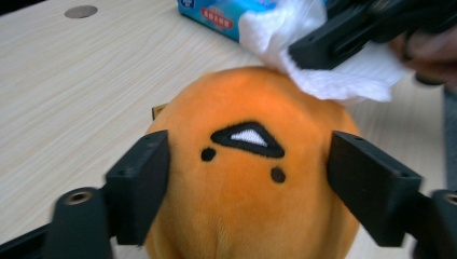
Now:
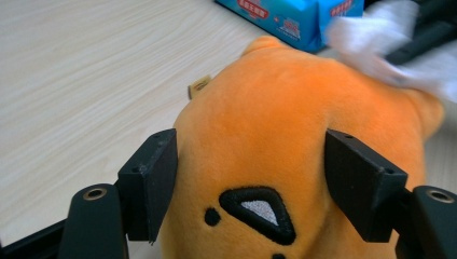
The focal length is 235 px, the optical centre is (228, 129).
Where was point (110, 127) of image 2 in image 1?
[72, 162]
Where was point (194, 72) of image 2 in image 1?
[160, 93]
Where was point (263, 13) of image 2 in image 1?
[227, 23]
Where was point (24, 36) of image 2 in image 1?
out of view
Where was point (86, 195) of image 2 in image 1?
on the gripper
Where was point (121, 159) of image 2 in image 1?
hidden
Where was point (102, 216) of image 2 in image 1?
on the gripper
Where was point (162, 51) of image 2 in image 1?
[127, 73]
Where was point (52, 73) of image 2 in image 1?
[13, 110]
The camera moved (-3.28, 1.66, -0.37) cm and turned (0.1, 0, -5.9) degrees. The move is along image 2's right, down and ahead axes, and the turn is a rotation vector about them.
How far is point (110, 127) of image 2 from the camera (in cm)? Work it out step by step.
Same point in image 1: (72, 162)
Lens distortion: small
Corrected for the turn = (72, 162) rotated by (-0.1, 0, 5.9) degrees = (69, 146)
Disparity in x = 69 - 110 = -41 px
Pixels from centre = 69 - 228 = -159 px
Depth = (focal length · move right - pixels from centre · move ahead) / disparity = (235 · (-3.28) - (-159) · (-0.37)) / (-41) = (-770.8 - 58.83) / (-41) = -829.63 / (-41) = 20.2 cm
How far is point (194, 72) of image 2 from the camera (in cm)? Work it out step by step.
Same point in image 1: (160, 93)
Lens distortion: small
Corrected for the turn = (160, 93) rotated by (-0.1, 0, 5.9) degrees = (164, 87)
Disparity in x = 164 - 194 = -30 px
Pixels from centre = 164 - 228 = -64 px
Depth = (focal length · move right - pixels from centre · move ahead) / disparity = (235 · (-3.28) - (-64) · (-0.37)) / (-30) = (-770.8 - 23.68) / (-30) = -794.48 / (-30) = 26.5 cm
